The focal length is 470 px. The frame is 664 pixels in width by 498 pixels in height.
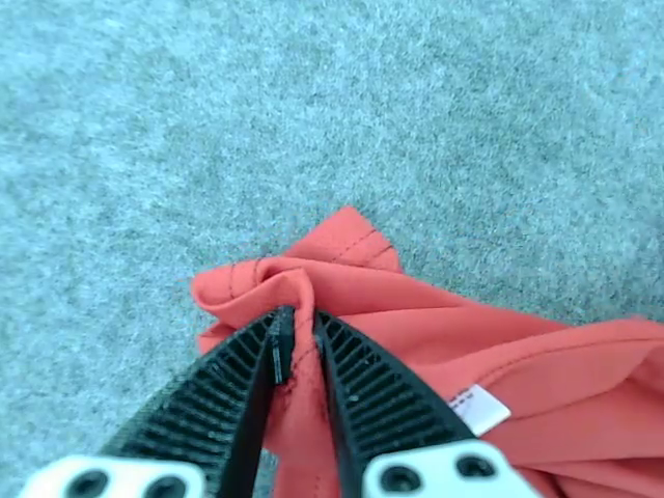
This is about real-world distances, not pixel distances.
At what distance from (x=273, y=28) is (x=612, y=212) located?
130mm

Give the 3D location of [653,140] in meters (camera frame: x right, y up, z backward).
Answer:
(0.118, 0.037, -0.168)

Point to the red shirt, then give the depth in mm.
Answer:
(437,333), 133 mm

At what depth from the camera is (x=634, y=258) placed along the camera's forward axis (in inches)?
6.49

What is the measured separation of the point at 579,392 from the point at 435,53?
4.43 inches

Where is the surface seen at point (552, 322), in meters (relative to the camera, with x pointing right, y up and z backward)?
(0.070, -0.023, -0.142)

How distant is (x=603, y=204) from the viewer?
0.537 feet

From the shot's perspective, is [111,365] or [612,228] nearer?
[111,365]

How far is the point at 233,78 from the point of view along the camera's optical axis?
0.14 metres

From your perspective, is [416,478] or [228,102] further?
[228,102]

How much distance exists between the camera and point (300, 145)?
5.72 inches

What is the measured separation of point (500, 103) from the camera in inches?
6.23

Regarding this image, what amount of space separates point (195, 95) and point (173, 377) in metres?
0.08

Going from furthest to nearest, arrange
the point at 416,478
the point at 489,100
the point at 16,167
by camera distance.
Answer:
1. the point at 489,100
2. the point at 16,167
3. the point at 416,478

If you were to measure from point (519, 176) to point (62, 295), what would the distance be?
0.477ft

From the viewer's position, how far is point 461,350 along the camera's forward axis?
0.441ft

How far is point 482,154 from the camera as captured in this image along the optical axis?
15.6 centimetres

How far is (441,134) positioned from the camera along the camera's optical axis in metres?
0.15
